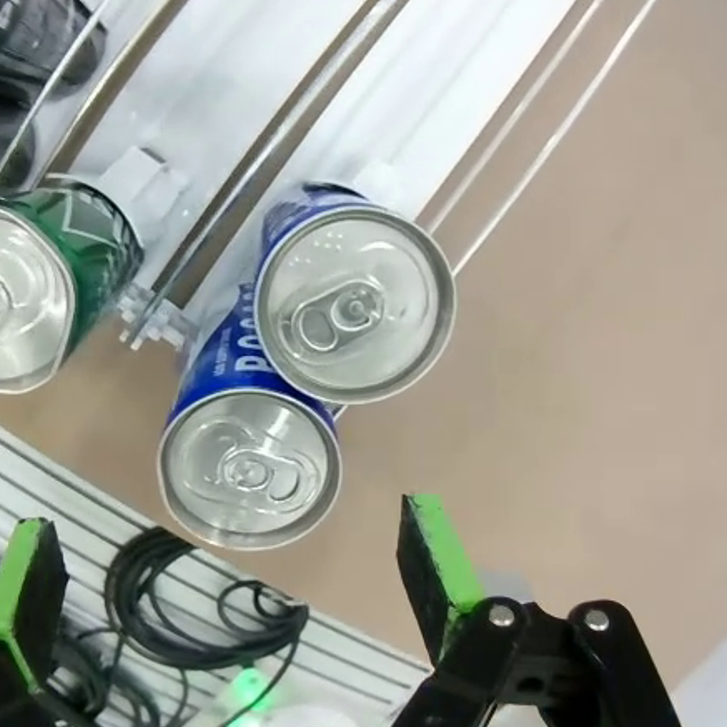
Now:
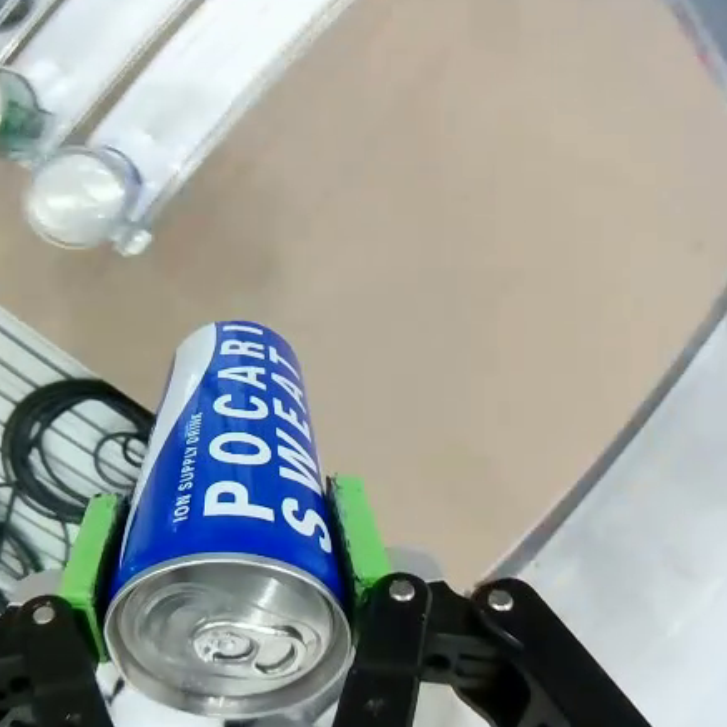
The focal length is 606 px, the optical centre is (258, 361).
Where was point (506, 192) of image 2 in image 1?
out of view
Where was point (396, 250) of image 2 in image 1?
[626, 389]
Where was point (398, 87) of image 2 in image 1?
[637, 167]
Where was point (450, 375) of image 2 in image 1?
[663, 525]
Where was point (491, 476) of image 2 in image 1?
[684, 617]
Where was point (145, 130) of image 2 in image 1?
hidden
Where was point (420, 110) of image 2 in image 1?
[661, 199]
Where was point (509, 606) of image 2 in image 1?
on the gripper
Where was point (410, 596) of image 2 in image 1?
on the gripper
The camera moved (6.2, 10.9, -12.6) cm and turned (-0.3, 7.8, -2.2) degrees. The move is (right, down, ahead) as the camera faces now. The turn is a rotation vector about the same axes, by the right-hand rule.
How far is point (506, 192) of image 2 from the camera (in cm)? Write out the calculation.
Match in image 1: out of view, so can't triangulate
Estimated depth: about 45.4 cm
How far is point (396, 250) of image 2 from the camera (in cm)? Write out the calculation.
Match in image 1: (626, 389)
Lens distortion: too large to triangulate
Estimated depth: about 46.0 cm
